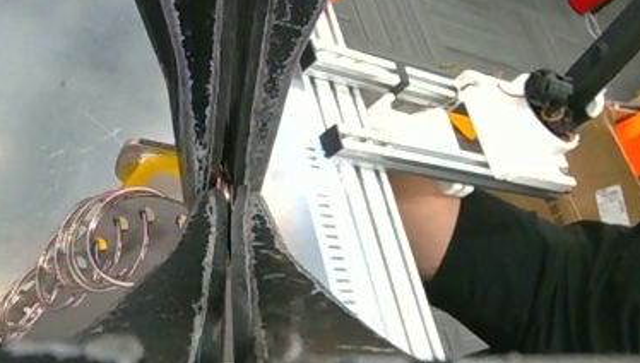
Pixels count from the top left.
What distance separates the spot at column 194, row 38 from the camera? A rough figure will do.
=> 5 in
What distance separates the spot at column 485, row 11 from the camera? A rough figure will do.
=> 127 in
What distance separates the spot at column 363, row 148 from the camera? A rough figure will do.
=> 31 in
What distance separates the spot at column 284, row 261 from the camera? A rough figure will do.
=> 4 in
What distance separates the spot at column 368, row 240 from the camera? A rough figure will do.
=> 30 in
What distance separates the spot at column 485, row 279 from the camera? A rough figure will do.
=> 41 in
